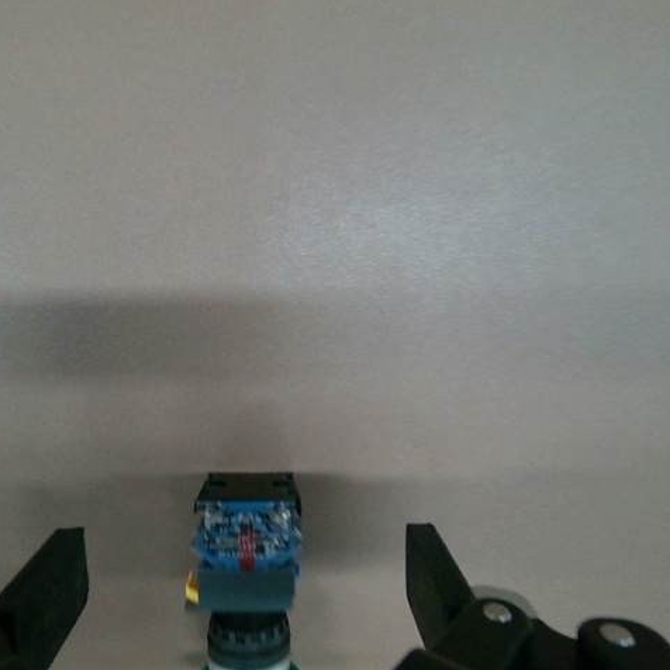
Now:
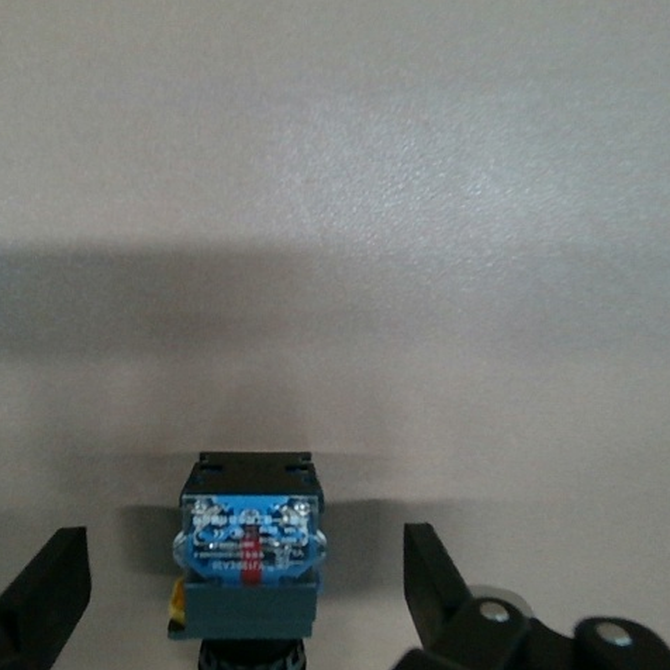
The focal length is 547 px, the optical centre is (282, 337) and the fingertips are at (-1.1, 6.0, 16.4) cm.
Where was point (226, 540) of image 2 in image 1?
[228, 535]
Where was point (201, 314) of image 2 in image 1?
[206, 357]
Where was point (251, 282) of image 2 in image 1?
[251, 331]
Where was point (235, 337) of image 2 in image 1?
[236, 376]
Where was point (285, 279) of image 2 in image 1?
[279, 328]
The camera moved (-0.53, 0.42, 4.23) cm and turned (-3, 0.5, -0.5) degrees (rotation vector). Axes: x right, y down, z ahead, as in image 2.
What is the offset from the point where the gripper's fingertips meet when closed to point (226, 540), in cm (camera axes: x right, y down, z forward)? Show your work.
In image 1: (228, 535)
Lens distortion: small
Corrected for the turn = (228, 535) rotated by (3, -0.5, 0.5) degrees = (223, 503)
Parallax in y = 503 - 540 = -37 px
Pixels from centre = 503 - 337 = 166 px
Depth = (focal length * move down - pixels from centre * move ahead) / parallax = (547 * 0.42 - 166 * 4.23) / (-37) = (229.74 - 702.18) / (-37) = -472.44 / (-37) = 12.8 cm
Right of the camera = (x - centre x) * depth / focal length = (226 - 282) * 12.8 / 547 = -1.3 cm
Down from the camera = (y - centre y) * depth / focal length = (540 - 337) * 12.8 / 547 = 4.8 cm
From the fingertips = (right, down, depth) - fingertips = (-1.3, 4.8, 12.8) - (-1.1, 6.0, 16.4) = (-0.2, -1.2, -3.6) cm
Between the fingers? maybe
